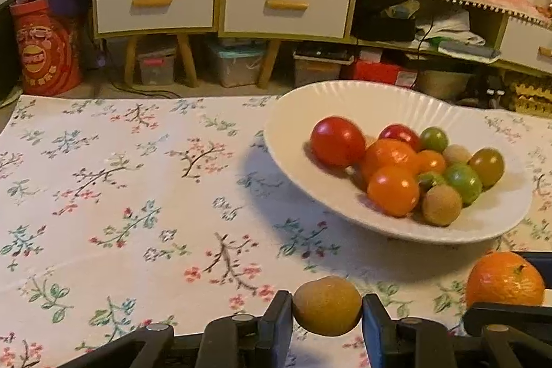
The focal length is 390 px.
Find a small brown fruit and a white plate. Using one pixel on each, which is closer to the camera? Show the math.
Small brown fruit: pixel (328, 306), depth ≈ 14.4 cm
White plate: pixel (296, 116), depth ≈ 30.2 cm
Depths: 14.4 < 30.2
Answer: small brown fruit
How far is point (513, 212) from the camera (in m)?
0.245
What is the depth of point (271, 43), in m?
1.085
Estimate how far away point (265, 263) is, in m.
0.232
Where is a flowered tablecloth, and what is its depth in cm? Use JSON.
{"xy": [102, 195], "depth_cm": 25.1}
